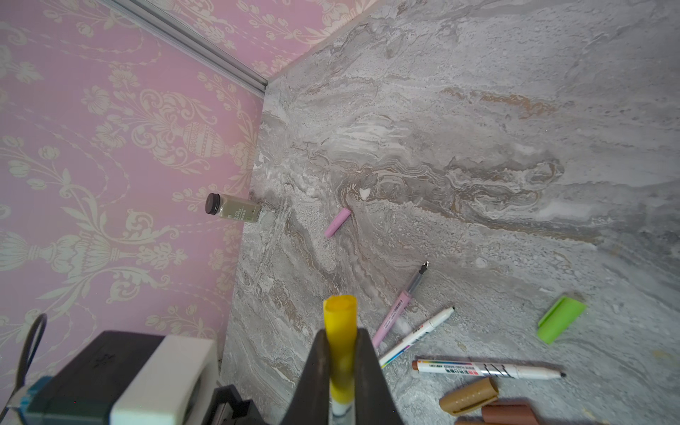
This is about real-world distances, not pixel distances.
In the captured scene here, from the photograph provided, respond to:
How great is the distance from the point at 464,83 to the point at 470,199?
0.14m

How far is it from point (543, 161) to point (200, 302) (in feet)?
2.33

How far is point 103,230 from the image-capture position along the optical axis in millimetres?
471

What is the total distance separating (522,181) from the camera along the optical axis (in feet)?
0.77

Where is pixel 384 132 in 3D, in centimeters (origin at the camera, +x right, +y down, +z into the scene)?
(6.4, -10.5, 36.0)

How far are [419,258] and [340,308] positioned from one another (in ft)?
0.74

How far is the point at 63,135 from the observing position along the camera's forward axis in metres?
0.44

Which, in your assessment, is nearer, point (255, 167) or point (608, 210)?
point (608, 210)

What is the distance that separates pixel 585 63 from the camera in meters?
0.22

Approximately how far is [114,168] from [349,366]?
62.7cm

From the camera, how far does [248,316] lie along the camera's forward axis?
0.52 metres

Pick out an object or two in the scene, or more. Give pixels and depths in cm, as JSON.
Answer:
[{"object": "yellow cap", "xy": [340, 316], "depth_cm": 8.5}]

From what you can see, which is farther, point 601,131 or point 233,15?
point 233,15

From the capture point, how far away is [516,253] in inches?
9.00

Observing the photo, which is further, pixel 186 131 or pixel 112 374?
pixel 186 131

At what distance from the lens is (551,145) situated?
0.23 meters

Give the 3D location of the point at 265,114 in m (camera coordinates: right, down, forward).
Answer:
(-0.206, -0.232, 0.639)

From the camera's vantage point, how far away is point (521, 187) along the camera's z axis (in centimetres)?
23.5
